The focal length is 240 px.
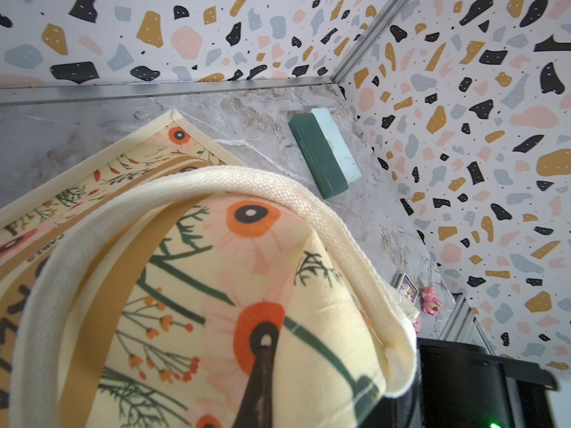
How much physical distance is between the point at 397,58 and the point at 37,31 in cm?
75.2

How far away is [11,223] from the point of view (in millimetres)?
257

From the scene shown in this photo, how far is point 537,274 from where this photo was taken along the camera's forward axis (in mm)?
629

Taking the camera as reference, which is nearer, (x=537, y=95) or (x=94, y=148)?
(x=94, y=148)

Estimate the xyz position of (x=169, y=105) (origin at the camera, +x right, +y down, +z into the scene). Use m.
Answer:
(-0.204, -0.178, 0.420)

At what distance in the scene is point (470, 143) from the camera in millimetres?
638

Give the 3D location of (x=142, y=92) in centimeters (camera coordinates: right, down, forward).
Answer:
(-24.4, -19.3, 40.8)

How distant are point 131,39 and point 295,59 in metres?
0.375

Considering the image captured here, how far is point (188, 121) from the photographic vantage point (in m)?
0.424

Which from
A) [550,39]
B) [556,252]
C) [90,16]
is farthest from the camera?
[556,252]

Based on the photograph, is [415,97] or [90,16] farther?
[415,97]

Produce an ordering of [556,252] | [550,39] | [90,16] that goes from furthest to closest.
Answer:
[556,252] > [550,39] > [90,16]

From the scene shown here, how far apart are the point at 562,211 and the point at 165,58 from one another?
2.912 ft

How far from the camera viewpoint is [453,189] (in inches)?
27.34

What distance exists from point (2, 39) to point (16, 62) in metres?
0.031

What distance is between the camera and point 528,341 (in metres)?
0.689

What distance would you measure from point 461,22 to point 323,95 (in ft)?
1.103

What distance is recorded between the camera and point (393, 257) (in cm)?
61.8

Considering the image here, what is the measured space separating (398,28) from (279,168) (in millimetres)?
506

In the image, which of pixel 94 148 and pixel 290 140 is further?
pixel 290 140

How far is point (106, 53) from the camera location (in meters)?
0.354

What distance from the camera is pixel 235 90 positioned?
0.536 meters

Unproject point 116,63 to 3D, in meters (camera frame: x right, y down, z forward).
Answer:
(-0.265, -0.220, 0.375)
